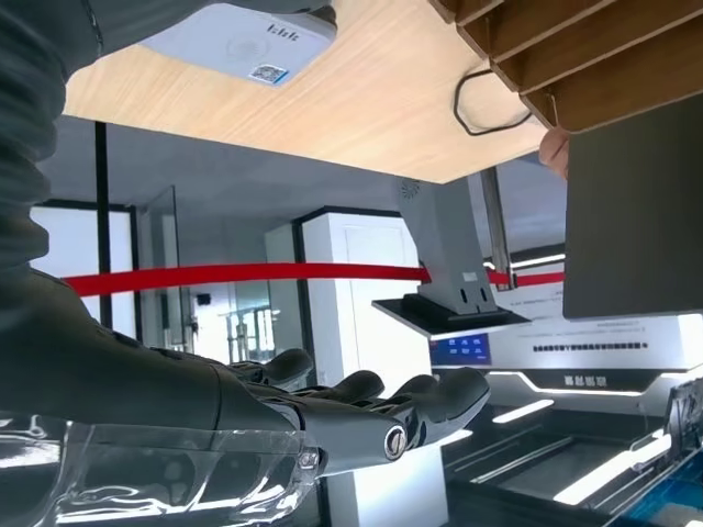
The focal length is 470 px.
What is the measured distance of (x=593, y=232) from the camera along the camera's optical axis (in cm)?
29.1

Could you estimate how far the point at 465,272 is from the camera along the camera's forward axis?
60.89 inches

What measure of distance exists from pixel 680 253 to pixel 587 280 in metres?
0.053

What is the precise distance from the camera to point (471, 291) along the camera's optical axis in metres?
1.536

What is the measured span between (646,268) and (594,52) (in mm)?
123

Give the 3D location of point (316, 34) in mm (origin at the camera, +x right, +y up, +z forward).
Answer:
(-23, 154, 320)

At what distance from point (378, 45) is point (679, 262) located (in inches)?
10.87

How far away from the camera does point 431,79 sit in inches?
17.76

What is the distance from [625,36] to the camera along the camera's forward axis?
0.623 ft

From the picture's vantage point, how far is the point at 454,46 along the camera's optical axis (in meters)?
0.399

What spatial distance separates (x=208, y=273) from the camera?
117.2cm

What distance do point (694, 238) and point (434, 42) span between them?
0.254 metres

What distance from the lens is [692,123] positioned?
256 millimetres

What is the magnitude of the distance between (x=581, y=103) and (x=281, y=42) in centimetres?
20.1

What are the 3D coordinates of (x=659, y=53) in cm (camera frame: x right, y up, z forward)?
(13.5, 9.2, 20.2)

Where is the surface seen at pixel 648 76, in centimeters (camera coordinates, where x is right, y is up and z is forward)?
(13.2, 8.3, 20.5)

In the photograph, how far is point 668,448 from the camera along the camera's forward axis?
369.4 centimetres

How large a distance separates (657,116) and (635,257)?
88 mm
